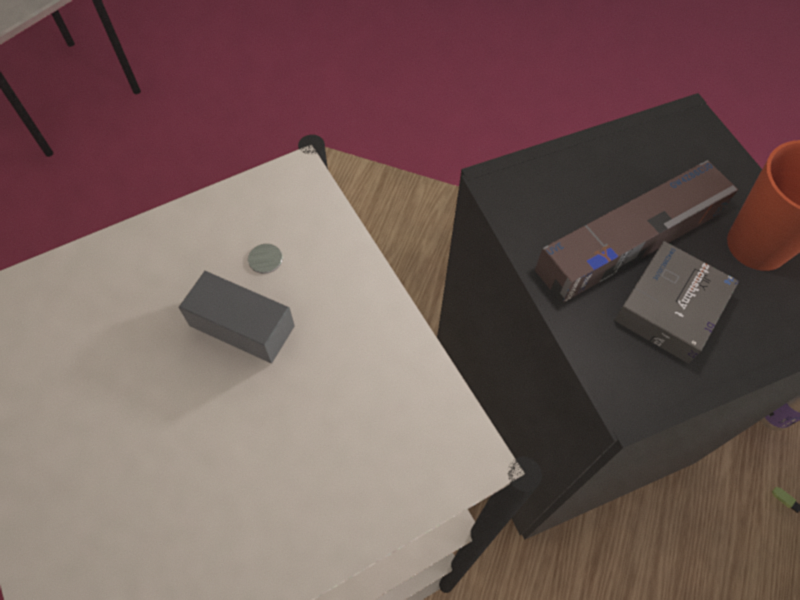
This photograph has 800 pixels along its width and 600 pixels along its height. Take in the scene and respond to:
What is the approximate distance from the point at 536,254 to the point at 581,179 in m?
0.107

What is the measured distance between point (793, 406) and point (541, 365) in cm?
54.1

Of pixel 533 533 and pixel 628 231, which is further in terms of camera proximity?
pixel 533 533

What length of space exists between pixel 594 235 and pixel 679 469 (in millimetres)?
552

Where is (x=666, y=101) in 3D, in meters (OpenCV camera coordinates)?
(0.969, -0.722, 2.437)

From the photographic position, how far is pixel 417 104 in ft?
7.915

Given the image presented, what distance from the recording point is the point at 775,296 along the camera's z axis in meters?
0.625

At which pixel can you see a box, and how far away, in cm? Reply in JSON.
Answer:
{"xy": [677, 302], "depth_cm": 58.8}

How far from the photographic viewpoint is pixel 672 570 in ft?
3.089

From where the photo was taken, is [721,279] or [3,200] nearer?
[721,279]

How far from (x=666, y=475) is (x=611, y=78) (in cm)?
188.7

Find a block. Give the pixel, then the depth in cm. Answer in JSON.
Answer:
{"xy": [237, 316], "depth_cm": 40.5}

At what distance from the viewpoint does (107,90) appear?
2.424m

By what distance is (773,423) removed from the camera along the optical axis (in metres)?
1.026

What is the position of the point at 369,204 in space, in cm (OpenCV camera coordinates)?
(-5.6, -17.7, 123.8)

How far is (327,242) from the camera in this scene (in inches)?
18.28

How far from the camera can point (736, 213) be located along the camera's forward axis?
0.670m

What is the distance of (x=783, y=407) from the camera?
988 millimetres
